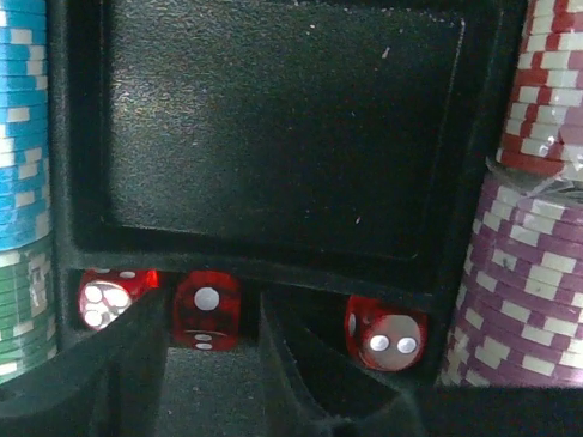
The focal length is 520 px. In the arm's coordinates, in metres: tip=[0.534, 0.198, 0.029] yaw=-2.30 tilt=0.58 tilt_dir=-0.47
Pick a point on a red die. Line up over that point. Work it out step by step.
Red die: at (384, 331)
Going straight down, the gripper lands at: (210, 297)
Gap right in the picture: about 0.048 m
Gap up in the picture: about -0.001 m
Picture right, in the arm's axes = (cos(yaw), sin(yaw)) = (cos(-2.30), sin(-2.30)) = (-0.666, -0.746)
Picture up, in the arm's axes = (-sin(yaw), cos(yaw)) = (0.746, -0.666)
Move = gap right * picture right + gap up * picture up = 0.048 * (-0.666, -0.746) + (-0.001) * (0.746, -0.666) = (-0.033, -0.035) m
Target = tip + move = (0.534, 0.198) + (-0.033, -0.035) = (0.501, 0.163) m
Length of the move = sqrt((-0.033)^2 + (-0.035)^2) = 0.048 m
Lined up before moving (within 0.02 m)? 0.048 >= 0.02, so no
